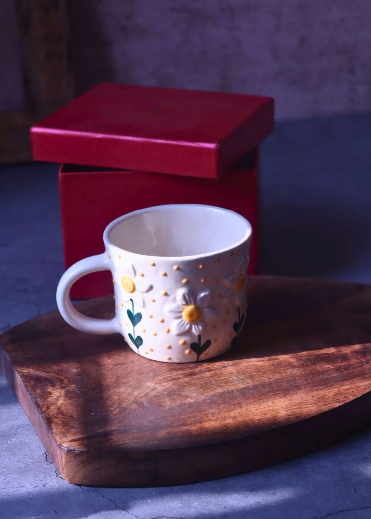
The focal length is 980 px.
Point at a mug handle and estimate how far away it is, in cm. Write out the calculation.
Location: (68, 304)
Edge pixels: (78, 261), (89, 333)
Span in the image = √((89 − 78)² + (333 − 261)²) = 73 px
Physical span ≈ 4.4 cm
Distance from the camera = focal length × physical span / span in the image = 980 × 4.4 / 73 = 59.1 cm
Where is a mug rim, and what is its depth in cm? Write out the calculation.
Location: (177, 257)
Edge pixels: (103, 233), (251, 231)
Span in the image = √((251 − 103)² + (233 − 231)²) = 148 px
Physical span ≈ 8.9 cm
Distance from the camera = focal length × physical span / span in the image = 980 × 8.9 / 148 = 58.9 cm
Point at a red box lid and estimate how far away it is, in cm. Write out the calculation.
Location: (155, 128)
Edge pixels: (30, 133), (272, 126)
Span in the image = √((272 − 30)² + (133 − 126)²) = 242 px
Physical span ≈ 18.0 cm
Distance from the camera = focal length × physical span / span in the image = 980 × 18.0 / 242 = 72.9 cm
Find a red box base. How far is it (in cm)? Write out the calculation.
Location: (138, 193)
Edge pixels: (62, 224), (255, 181)
Span in the image = √((255 − 62)² + (224 − 181)²) = 198 px
Physical span ≈ 14.6 cm
Distance from the camera = focal length × physical span / span in the image = 980 × 14.6 / 198 = 72.3 cm
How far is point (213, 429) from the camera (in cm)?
52.9
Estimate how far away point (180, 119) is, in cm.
74.7
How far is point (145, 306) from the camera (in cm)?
57.2
